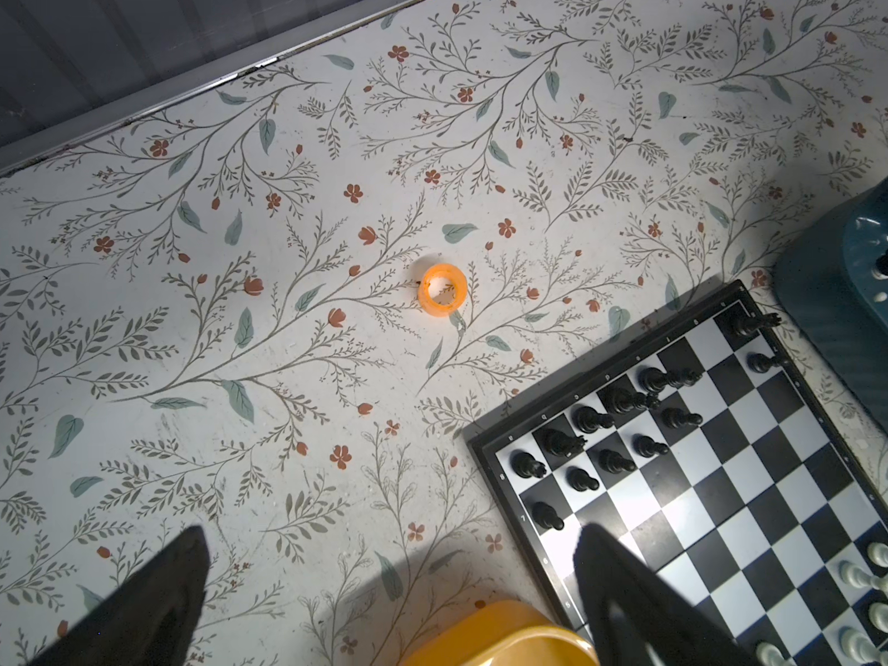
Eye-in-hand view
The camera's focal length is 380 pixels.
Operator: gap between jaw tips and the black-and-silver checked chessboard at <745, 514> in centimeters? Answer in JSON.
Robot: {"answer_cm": 35.4}
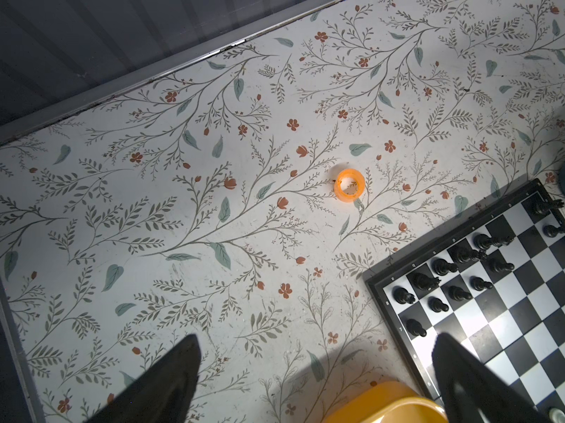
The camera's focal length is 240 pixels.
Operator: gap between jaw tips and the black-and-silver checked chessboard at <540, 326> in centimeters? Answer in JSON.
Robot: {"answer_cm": 35.4}
